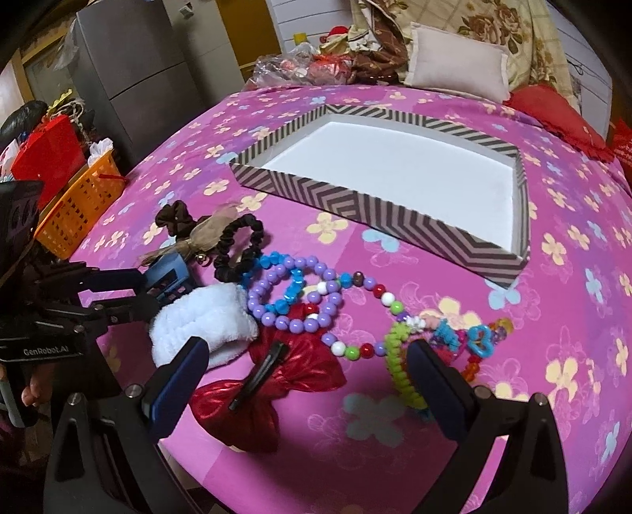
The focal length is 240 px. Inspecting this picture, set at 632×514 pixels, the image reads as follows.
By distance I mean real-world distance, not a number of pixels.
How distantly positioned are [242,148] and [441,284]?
0.383m

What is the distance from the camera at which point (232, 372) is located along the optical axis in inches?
6.21

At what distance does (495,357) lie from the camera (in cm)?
11.8

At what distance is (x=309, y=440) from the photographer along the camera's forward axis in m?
0.121

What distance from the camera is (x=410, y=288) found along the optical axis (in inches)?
6.58

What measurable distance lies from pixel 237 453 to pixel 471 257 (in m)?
0.214

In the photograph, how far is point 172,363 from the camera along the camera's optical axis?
8.3 centimetres

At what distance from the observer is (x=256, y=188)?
0.283m

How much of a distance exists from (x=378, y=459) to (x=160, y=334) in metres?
0.161

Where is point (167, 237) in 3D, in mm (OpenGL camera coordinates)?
(-180, 43, -279)

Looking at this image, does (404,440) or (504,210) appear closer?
(404,440)

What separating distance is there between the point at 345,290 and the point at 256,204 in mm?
156

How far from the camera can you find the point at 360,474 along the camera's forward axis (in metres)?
0.101

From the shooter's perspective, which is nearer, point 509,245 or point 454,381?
point 454,381

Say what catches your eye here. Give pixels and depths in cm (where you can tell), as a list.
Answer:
- colorful bead string [435, 335]
- red shiny bow [276, 379]: 13.6 cm
- purple bead bracelet [292, 301]

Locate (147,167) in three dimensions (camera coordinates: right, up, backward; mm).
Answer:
(-437, 285, -524)

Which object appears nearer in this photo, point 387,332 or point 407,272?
point 387,332

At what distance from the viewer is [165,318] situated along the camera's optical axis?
0.489 ft
